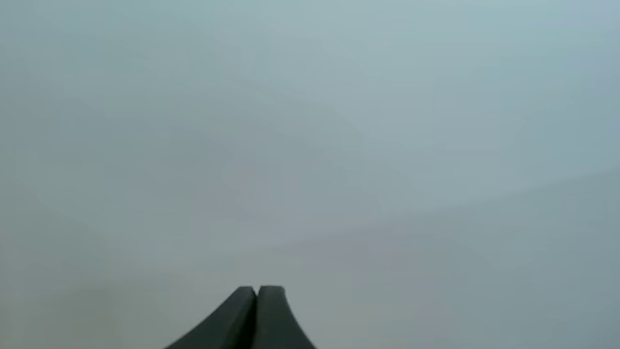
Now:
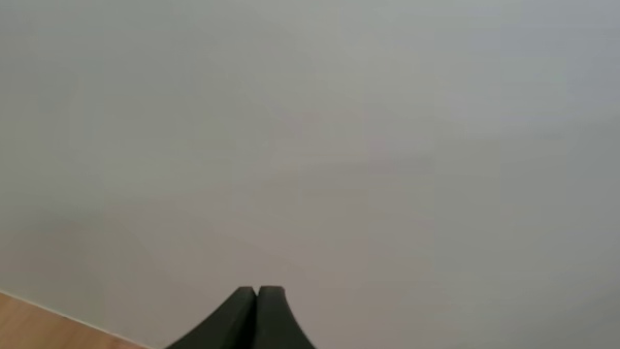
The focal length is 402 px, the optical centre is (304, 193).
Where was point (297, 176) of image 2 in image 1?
[306, 244]
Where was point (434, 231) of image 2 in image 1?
[443, 290]
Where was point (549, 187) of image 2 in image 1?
[550, 241]
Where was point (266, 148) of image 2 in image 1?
[275, 220]
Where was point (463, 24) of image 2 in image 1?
[448, 100]
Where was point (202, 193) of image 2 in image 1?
[217, 265]
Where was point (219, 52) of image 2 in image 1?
[228, 137]
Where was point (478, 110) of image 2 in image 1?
[471, 175]
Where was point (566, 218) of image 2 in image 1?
[572, 270]
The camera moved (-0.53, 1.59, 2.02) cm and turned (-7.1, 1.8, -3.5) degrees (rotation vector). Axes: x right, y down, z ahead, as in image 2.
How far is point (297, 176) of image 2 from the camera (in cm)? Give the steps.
Same point in image 1: (306, 244)
Lens distortion: small
Without the rotation = (306, 244) rotated by (7.1, -1.8, 3.5) degrees = (292, 194)
Disparity in y = 194 - 176 = 18 px
Pixels from centre = 194 - 193 = 1 px
Depth = (focal length · move down - pixels from centre · move ahead) / disparity = (402 · 1.59 - 1 · 2.02) / 18 = (639.18 - 2.02) / 18 = 637.16 / 18 = 35.4 cm
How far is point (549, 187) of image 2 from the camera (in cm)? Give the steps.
Same point in image 1: (550, 241)
Lens distortion: small
Without the rotation = (550, 241) rotated by (7.1, -1.8, 3.5) degrees = (529, 205)
Disparity in x = 529 - 549 = -20 px
Pixels from centre = 529 - 304 = 225 px
Depth = (focal length · move right - pixels from centre · move ahead) / disparity = (402 · (-0.53) - 225 · 2.02) / (-20) = (-213.06 - 454.5) / (-20) = -667.56 / (-20) = 33.4 cm
